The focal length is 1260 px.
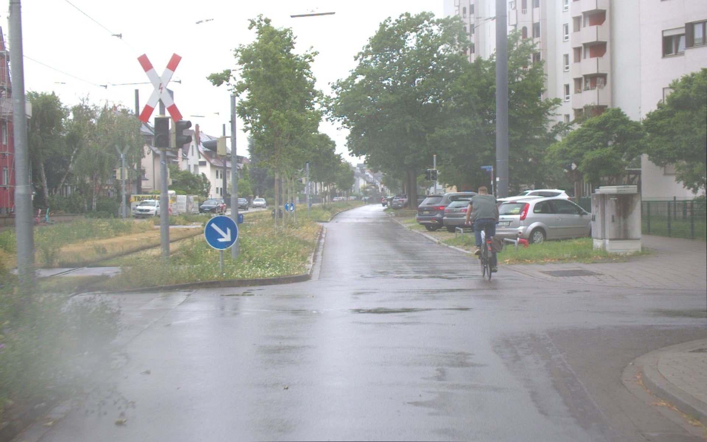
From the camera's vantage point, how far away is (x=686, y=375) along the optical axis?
10.3m

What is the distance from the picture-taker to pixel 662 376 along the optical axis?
10.5m

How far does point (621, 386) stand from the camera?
1050 cm

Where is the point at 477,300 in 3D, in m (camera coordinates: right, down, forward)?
(1.85, 1.21, 18.44)

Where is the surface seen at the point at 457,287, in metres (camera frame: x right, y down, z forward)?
(1.78, 1.18, 21.17)

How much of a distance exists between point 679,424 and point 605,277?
14.7m

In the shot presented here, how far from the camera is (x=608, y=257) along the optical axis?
95.8 feet

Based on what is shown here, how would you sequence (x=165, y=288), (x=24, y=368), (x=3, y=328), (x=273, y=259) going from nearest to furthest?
1. (x=24, y=368)
2. (x=3, y=328)
3. (x=165, y=288)
4. (x=273, y=259)

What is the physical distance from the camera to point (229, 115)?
22.6 meters

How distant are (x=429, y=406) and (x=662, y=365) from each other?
8.83 feet

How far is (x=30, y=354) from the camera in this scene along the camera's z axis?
8.44 metres

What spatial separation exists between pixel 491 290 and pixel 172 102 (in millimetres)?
6861

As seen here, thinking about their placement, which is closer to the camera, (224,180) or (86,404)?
(86,404)

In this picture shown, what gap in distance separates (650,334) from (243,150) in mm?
14371

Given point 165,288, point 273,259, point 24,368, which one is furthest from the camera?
point 273,259

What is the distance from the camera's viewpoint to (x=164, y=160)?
2223 cm

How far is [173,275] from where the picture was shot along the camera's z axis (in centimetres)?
2137

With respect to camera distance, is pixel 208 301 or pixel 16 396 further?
pixel 208 301

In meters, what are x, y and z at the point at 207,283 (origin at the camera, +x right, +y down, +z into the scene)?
(-2.39, 1.12, 21.08)

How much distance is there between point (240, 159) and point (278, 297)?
8.32 feet

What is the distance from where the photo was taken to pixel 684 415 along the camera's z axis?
361 inches

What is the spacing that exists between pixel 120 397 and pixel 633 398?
3.98 m

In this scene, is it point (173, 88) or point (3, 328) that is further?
point (173, 88)
